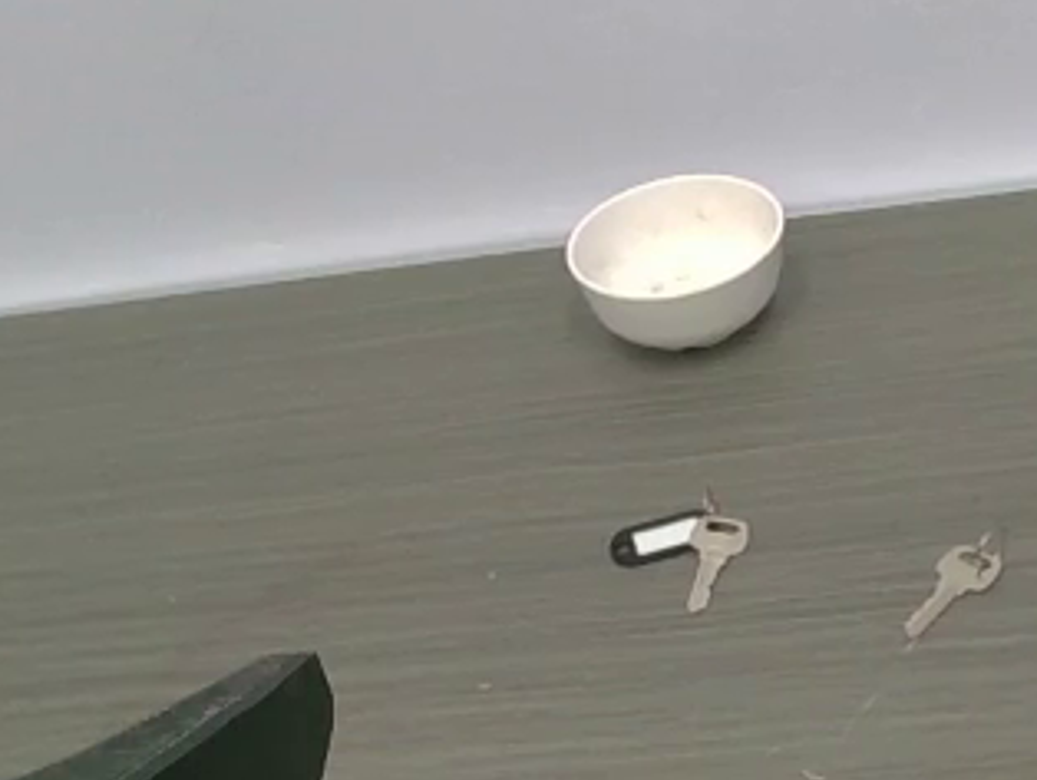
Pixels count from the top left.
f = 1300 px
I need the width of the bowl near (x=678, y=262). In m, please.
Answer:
0.108
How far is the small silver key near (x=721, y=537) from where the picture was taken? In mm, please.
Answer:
558
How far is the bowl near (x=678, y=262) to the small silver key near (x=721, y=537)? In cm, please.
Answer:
18.8
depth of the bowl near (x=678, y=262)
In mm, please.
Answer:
677
